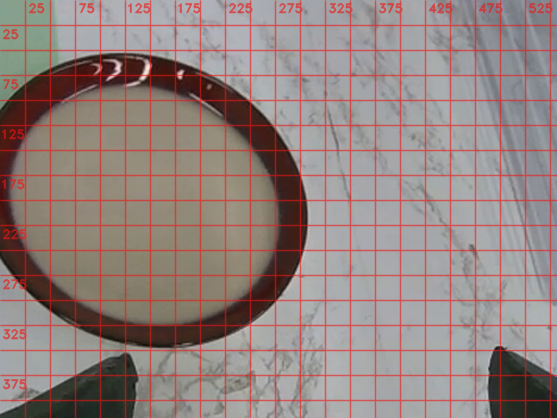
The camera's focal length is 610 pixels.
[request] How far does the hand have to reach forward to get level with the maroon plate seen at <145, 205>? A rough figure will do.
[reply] Roughly 8 inches ahead of the tips.
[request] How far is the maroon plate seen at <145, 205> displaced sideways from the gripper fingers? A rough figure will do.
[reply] I'd say 4 inches to the left.
